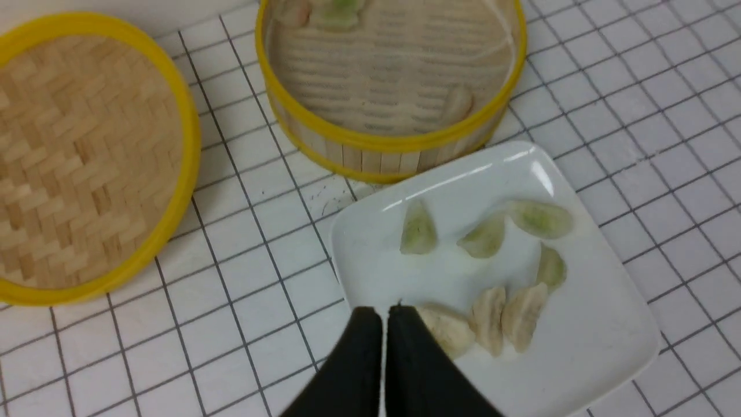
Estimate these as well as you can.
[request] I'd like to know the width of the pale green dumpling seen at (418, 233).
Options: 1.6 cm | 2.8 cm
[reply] 2.8 cm
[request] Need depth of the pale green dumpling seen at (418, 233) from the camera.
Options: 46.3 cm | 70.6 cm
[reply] 46.3 cm
